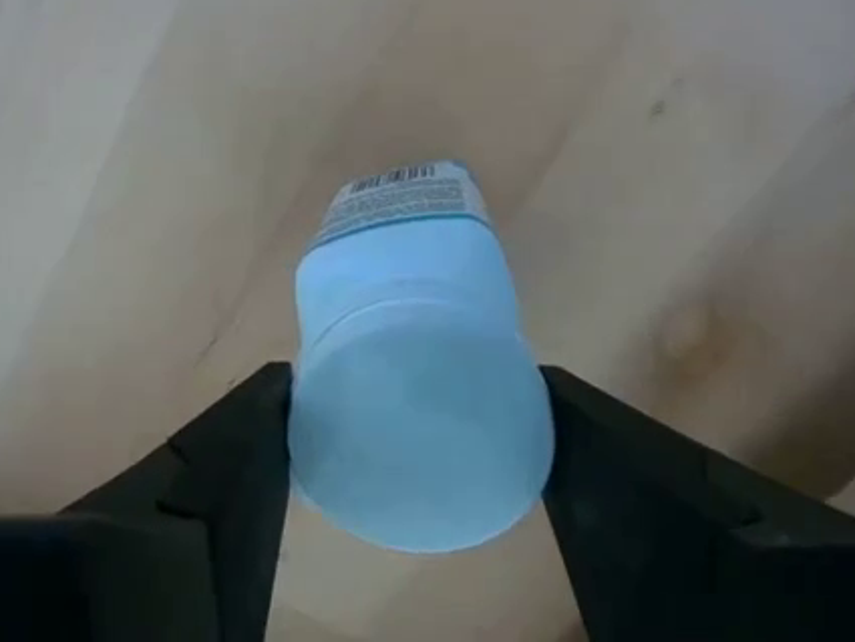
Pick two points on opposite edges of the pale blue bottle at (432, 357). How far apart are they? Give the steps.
Physical span ≈ 3.3 cm
Endpoints: (295, 375), (528, 346)
Apparent span = √((528 - 295)² + (375 - 346)²) = 235 px
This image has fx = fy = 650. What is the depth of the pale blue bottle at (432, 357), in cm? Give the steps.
Depth = focal length × physical span / apparent span = 650 × 3.3 / 235 = 9.1 cm
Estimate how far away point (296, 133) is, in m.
0.162
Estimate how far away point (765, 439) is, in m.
0.185
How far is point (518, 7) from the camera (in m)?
0.147
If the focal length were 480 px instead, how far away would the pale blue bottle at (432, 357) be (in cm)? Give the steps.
Depth = focal length × physical span / apparent span = 480 × 3.3 / 235 = 6.7 cm
